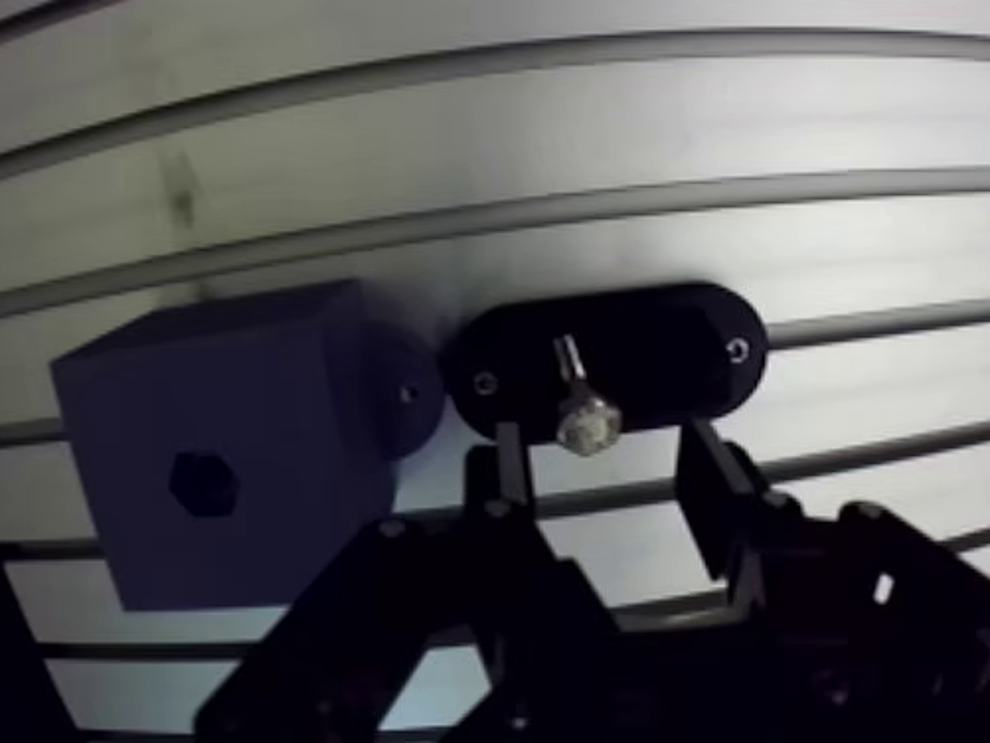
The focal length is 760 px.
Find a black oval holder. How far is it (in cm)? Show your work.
Position in the image: (666, 346)
Edges: (445, 385), (766, 341)
Apparent span = sqrt((766 - 445)**2 + (385 - 341)**2) = 324 px
Physical span ~ 10.5 cm
Depth = focal length * physical span / apparent span = 760 * 10.5 / 324 = 24.6 cm
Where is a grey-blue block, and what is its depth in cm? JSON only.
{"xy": [271, 396], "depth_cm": 17.7}
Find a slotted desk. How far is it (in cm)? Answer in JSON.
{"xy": [627, 141], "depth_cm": 22.8}
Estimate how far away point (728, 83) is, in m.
0.22
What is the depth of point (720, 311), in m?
0.23
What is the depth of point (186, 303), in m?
0.24
